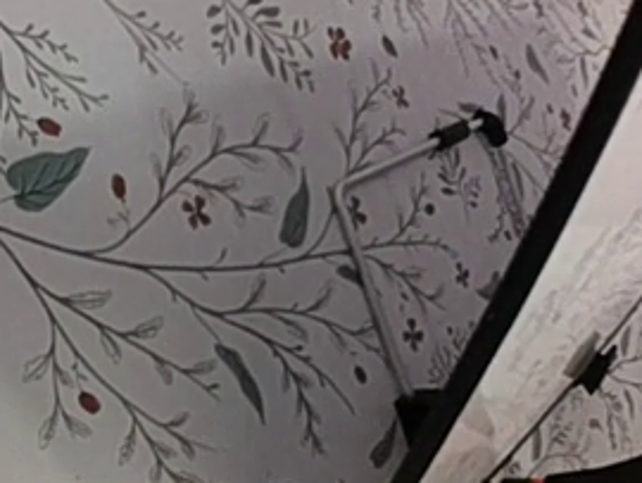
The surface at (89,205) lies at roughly two hundred fifty-one millimetres from the camera.
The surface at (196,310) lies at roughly two hundred seventy-six millimetres from the camera.
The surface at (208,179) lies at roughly two hundred ninety millimetres from the camera.
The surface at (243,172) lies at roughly three hundred five millimetres from the camera.
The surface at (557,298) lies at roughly one hundred eighty-six millimetres from the camera.
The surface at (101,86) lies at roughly two hundred sixty-two millimetres from the camera.
